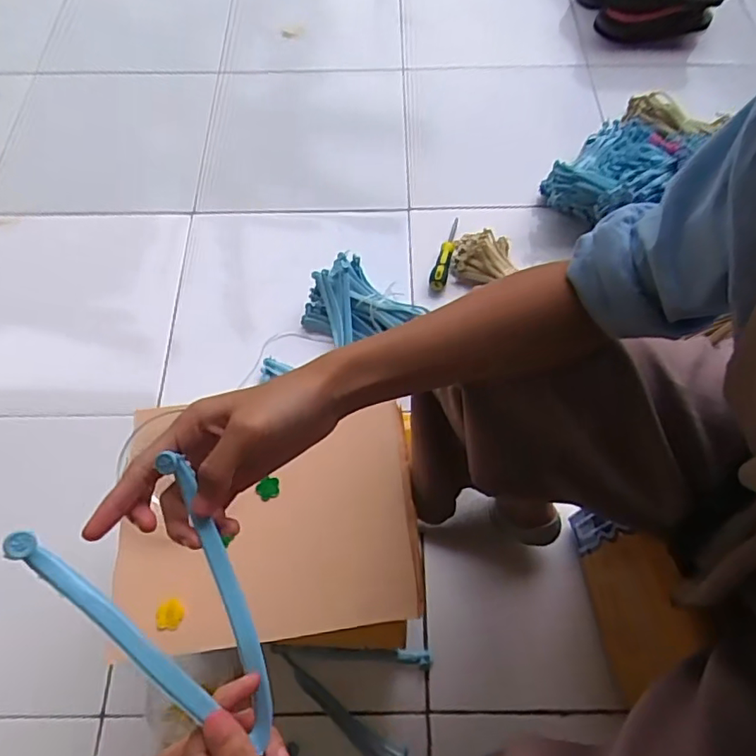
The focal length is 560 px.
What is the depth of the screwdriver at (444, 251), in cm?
95.7
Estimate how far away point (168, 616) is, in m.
0.50
